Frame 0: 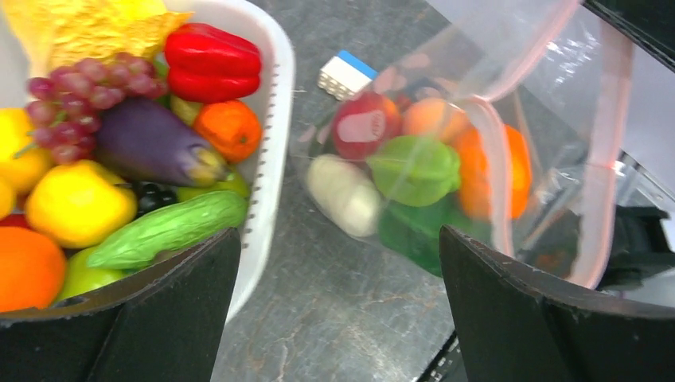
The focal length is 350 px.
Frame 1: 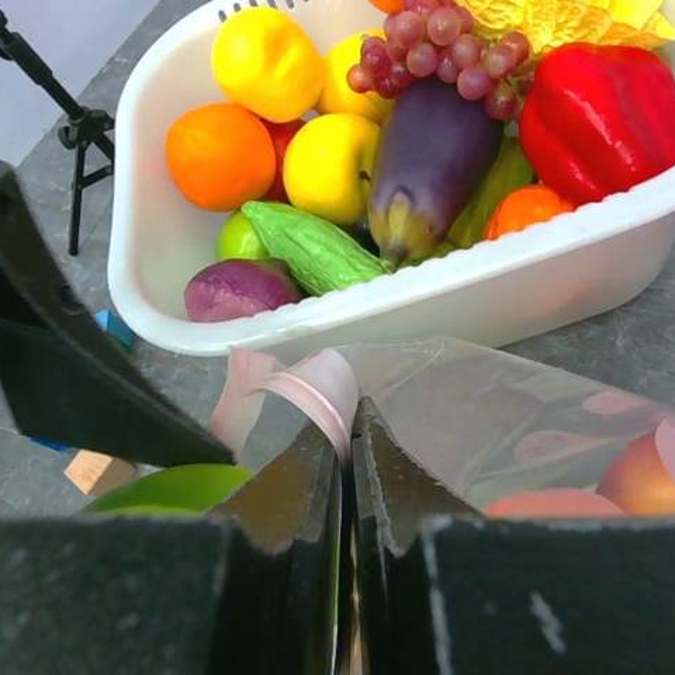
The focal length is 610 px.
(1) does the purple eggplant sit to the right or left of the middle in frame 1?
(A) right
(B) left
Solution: (A) right
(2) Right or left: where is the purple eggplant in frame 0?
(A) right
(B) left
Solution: (B) left
